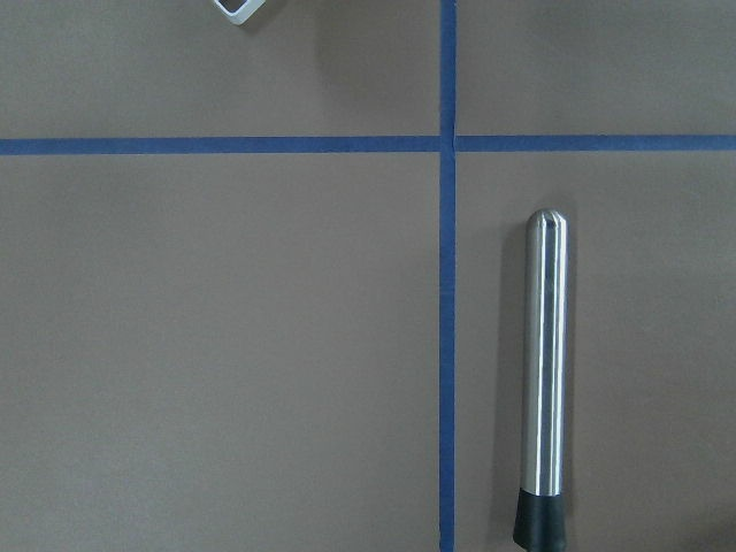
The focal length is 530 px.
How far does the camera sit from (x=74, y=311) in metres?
0.335

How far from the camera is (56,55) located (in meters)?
0.325

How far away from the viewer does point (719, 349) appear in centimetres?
34.1

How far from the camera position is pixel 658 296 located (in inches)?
13.31

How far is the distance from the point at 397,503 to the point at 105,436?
192 millimetres

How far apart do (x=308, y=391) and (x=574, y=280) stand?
0.598 feet

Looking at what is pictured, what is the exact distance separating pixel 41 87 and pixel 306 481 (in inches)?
11.61

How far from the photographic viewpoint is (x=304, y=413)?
0.341 meters

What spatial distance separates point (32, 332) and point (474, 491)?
298 mm

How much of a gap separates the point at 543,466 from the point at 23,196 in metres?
0.361

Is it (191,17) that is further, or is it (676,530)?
(676,530)

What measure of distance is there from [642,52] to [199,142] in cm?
27.8

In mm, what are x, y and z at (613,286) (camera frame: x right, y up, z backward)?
(155, -5, -338)

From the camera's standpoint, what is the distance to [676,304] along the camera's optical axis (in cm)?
33.9

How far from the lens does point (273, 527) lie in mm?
346

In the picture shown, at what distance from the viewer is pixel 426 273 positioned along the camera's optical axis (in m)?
0.336

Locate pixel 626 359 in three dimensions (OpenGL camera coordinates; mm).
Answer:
(164, -51, -341)

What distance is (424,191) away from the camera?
332 millimetres

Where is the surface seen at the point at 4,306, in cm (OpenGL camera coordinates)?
(-22.9, -1.7, -33.5)

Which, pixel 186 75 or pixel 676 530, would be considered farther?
pixel 676 530
